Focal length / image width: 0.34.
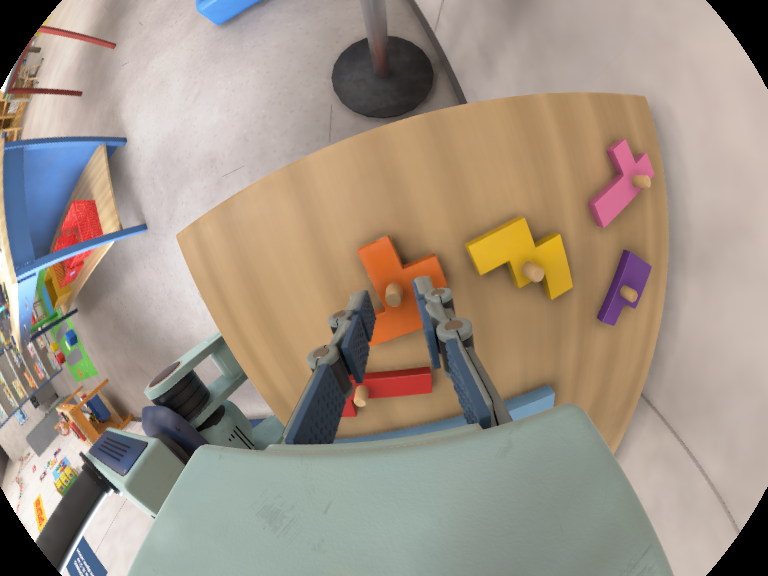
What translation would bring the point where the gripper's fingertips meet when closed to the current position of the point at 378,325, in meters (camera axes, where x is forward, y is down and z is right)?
(0.051, 0.016, -0.011)

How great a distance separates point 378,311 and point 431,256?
65mm

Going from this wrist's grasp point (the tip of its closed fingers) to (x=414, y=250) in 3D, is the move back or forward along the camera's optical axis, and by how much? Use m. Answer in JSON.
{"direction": "forward", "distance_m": 0.039}

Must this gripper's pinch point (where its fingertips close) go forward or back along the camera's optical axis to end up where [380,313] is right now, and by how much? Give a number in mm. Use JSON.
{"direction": "forward", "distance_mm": 48}

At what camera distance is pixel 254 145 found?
2.943 ft

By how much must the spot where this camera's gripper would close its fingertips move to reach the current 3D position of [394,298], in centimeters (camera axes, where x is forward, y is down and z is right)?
(2.1, -0.8, 0.2)

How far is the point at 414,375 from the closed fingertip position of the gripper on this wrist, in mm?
100

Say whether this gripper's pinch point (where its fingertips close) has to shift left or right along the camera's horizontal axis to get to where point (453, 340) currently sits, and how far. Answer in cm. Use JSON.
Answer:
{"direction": "right", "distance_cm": 2.2}

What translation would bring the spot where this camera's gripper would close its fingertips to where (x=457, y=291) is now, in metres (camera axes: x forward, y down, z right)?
(0.050, -0.013, 0.058)

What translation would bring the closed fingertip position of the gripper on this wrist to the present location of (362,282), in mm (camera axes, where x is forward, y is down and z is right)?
(51, -20, -24)

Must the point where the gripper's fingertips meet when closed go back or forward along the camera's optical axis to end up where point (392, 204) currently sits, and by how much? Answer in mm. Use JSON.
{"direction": "forward", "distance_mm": 27}

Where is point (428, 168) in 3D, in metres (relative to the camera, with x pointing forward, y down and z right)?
(0.185, -0.093, 0.034)

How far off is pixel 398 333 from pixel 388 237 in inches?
3.27

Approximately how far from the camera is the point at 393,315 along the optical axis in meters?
0.22

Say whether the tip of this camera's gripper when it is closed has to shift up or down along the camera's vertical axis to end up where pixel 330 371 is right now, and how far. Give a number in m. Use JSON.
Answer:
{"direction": "down", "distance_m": 0.021}

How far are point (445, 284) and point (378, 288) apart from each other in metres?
0.05

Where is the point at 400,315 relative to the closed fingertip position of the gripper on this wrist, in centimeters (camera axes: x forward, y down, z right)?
(4.7, 0.7, 0.8)

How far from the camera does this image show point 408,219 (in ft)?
0.66

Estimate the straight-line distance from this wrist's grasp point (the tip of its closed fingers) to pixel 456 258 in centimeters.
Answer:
7.8

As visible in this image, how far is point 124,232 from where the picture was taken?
2.823 ft
